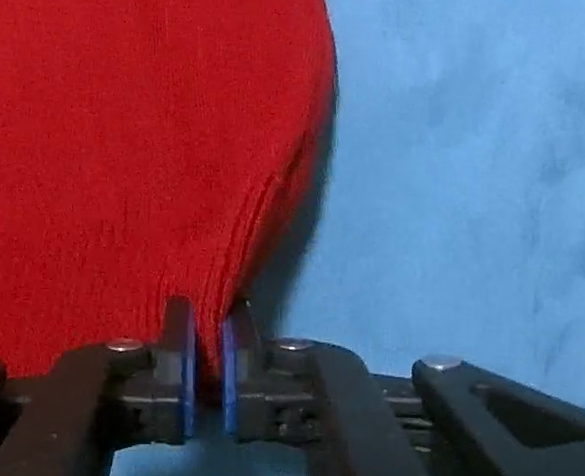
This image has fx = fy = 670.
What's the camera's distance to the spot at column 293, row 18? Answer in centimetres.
23.4
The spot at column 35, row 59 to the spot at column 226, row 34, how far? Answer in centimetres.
7.2
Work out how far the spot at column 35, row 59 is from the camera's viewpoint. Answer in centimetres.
22.8
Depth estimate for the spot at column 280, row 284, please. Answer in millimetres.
188
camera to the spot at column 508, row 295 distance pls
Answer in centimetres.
18.1
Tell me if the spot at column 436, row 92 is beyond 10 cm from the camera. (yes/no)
yes
